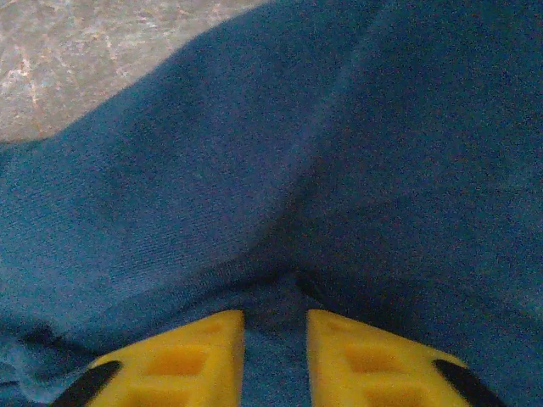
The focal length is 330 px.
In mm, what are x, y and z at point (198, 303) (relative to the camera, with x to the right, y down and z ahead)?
(-22, 30, 95)

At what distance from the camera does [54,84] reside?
11.4cm

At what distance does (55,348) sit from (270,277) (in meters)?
0.086

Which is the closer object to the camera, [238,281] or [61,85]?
[238,281]

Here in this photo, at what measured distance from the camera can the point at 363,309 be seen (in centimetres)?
9.1

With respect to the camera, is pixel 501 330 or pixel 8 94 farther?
pixel 8 94

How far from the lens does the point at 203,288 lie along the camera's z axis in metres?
0.092

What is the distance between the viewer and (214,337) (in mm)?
74

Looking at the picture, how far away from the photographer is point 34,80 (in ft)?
0.380

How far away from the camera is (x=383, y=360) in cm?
7.1

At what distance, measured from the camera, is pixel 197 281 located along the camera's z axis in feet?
0.295

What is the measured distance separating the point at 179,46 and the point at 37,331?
0.369 ft

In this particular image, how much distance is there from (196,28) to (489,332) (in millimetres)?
113

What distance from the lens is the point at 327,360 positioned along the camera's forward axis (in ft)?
0.221

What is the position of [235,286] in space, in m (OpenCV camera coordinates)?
(-0.011, 0.024, 0.093)

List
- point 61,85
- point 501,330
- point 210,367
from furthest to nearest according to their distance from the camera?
point 61,85, point 501,330, point 210,367

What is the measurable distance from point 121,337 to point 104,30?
97 mm
